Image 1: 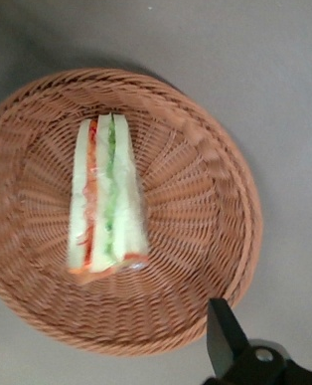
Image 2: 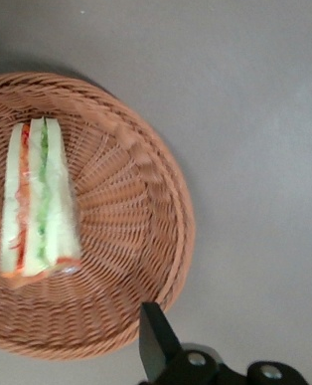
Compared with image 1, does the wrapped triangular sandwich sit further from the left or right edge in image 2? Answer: right
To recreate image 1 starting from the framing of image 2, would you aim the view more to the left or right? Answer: left
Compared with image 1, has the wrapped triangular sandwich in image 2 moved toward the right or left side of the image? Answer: left
